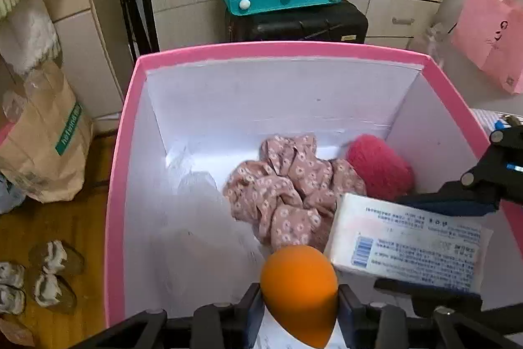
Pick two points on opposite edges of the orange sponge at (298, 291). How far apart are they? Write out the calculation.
True span ≈ 4.4 cm
Endpoints: (297, 338), (300, 245)
Span in pixels = √((300 - 297)² + (338 - 245)²) = 93 px
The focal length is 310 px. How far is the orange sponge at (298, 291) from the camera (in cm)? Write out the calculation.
Distance from the camera = focal length · true span / span in pixels = 310 · 4.4 / 93 = 14.7 cm
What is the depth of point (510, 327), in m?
0.088
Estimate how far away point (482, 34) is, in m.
0.712
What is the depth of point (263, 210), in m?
0.199
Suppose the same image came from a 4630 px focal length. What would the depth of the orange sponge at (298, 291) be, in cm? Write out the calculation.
Distance from the camera = focal length · true span / span in pixels = 4630 · 4.4 / 93 = 219.1 cm
